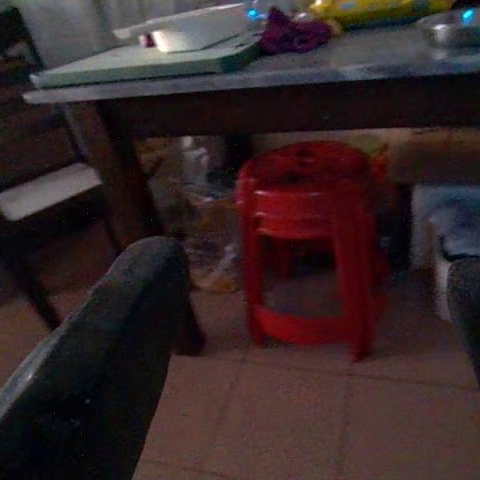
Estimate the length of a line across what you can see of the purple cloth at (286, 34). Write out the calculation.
True size: about 10.3 cm
Endpoints: (265, 28), (319, 45)
Size in the image = sqrt((319 - 265)^2 + (45 - 28)^2) = 57 px
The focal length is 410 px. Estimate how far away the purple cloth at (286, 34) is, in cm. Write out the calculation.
Depth = focal length * true size / size in the image = 410 * 10.3 / 57 = 74.1 cm
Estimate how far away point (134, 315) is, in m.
0.07
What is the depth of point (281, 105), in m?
0.60
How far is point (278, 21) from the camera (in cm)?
70.7
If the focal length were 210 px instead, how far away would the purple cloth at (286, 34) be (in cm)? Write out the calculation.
Depth = focal length * true size / size in the image = 210 * 10.3 / 57 = 37.9 cm
